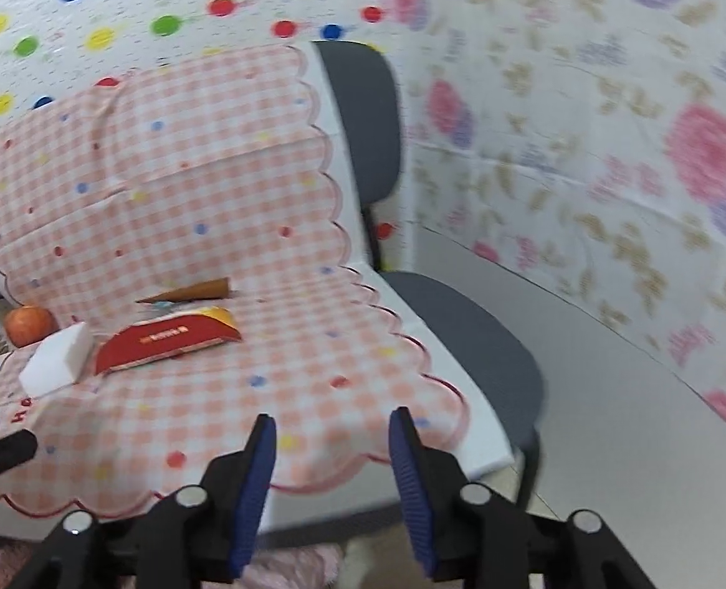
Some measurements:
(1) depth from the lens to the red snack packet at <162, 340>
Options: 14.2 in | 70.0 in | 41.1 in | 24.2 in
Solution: 14.2 in
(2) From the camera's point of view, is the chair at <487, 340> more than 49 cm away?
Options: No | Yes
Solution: No
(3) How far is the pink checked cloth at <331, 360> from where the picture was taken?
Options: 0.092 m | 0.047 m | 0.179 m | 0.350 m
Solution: 0.350 m
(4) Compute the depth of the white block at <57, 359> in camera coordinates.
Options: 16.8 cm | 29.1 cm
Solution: 29.1 cm
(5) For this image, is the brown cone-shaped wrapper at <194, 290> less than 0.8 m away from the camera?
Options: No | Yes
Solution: Yes
